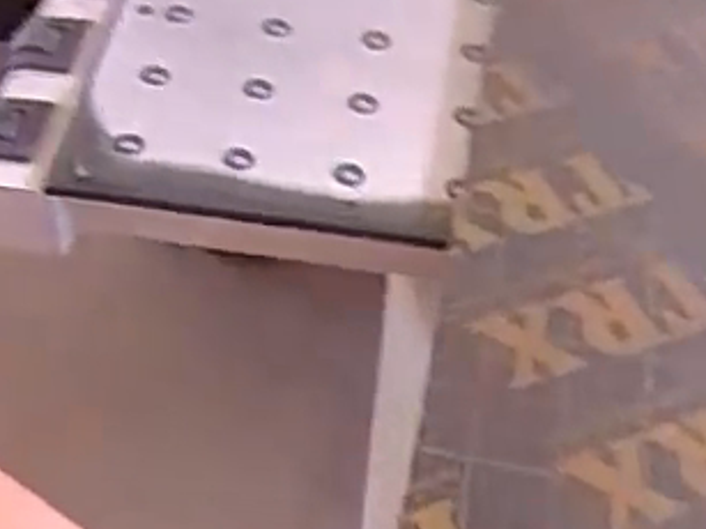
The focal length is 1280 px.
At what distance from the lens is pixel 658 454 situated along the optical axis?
2.424 feet

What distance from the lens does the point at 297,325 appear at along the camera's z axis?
2162 mm

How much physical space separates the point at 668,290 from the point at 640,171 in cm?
11.0

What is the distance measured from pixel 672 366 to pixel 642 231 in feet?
0.373

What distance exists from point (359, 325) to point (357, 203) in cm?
117.3

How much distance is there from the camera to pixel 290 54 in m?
0.987

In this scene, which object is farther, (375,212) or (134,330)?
(134,330)

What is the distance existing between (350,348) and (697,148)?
3.941 feet

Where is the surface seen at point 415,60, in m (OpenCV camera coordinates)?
(0.049, -0.160, 0.998)

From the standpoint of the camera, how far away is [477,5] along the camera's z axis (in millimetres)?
1031

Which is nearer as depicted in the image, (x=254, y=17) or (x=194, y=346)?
(x=254, y=17)

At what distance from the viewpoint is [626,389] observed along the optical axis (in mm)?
764

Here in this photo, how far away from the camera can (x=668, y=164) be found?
896mm

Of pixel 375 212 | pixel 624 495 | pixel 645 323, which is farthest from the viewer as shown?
pixel 375 212

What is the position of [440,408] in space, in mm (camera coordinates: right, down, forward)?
(51, 83, 748)

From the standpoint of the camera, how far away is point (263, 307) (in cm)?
224.2

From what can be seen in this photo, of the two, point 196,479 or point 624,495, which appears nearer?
point 624,495

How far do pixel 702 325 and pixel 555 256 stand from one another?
0.103m

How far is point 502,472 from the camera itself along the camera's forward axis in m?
0.720

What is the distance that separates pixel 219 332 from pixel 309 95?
1.501m

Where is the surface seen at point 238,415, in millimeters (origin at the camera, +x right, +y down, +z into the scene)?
(-218, 284, 2426)

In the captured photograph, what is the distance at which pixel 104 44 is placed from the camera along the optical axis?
3.198 ft

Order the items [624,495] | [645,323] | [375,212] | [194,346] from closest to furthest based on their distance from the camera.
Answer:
[624,495] < [645,323] < [375,212] < [194,346]
